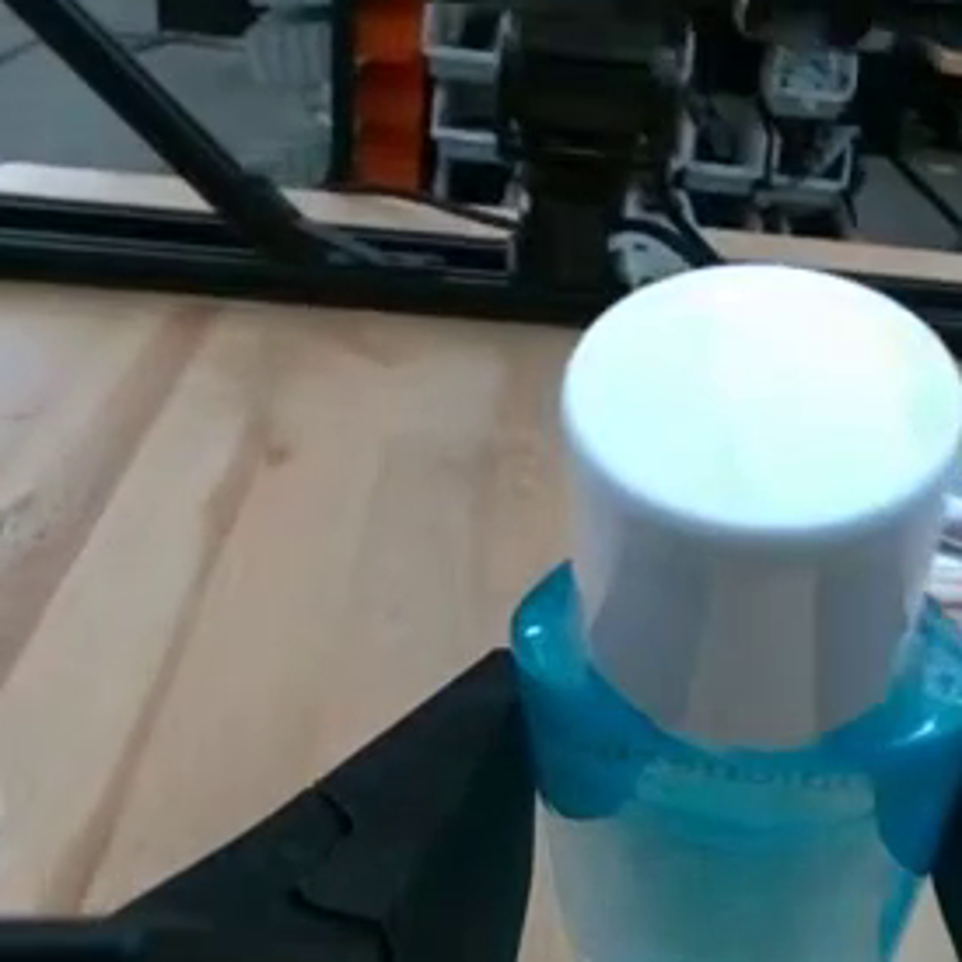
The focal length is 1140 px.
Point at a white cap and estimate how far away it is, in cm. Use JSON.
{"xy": [764, 418], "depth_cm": 6.9}
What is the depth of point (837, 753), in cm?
7.9
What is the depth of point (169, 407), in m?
0.484
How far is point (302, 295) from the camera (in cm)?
58.5
